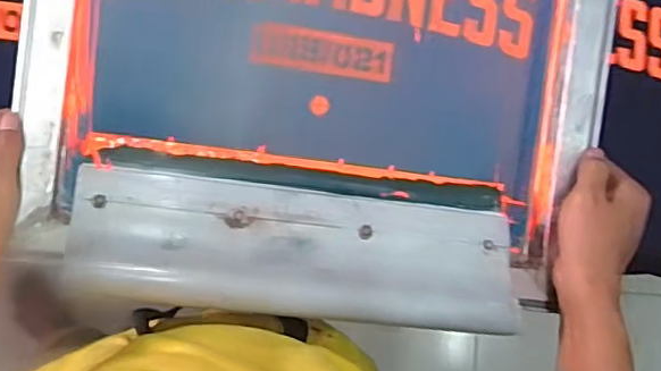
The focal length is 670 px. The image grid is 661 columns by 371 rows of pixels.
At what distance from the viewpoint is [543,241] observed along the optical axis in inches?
22.90

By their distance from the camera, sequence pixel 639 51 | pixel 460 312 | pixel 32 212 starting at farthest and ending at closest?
pixel 639 51 → pixel 460 312 → pixel 32 212

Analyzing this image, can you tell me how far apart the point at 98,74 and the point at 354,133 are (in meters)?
0.213

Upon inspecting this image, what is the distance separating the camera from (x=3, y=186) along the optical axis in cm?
43.3

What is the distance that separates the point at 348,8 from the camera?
1.830 feet

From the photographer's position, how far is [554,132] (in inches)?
23.20

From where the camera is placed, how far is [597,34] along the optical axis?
0.581m

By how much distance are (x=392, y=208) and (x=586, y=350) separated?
177 mm

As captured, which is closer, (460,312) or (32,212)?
(32,212)

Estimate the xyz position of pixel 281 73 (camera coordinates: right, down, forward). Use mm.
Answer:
(-41, -91, 543)

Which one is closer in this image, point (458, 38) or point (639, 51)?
point (458, 38)

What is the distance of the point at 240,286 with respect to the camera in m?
0.498

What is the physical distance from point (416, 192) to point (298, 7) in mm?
179

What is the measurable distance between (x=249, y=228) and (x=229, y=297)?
0.178ft

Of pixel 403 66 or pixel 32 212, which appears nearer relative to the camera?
pixel 32 212

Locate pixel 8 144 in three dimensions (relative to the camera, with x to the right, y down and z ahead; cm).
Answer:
(-22.5, -2.9, 44.5)

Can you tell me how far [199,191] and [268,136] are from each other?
0.078 m

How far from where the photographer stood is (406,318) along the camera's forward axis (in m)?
0.521

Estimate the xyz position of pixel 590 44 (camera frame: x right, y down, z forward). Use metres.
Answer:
(0.210, -0.115, 0.581)

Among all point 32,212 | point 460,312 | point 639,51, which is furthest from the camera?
point 639,51

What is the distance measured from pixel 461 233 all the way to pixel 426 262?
0.043 metres

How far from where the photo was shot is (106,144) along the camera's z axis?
0.500 meters

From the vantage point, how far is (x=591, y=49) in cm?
58.1
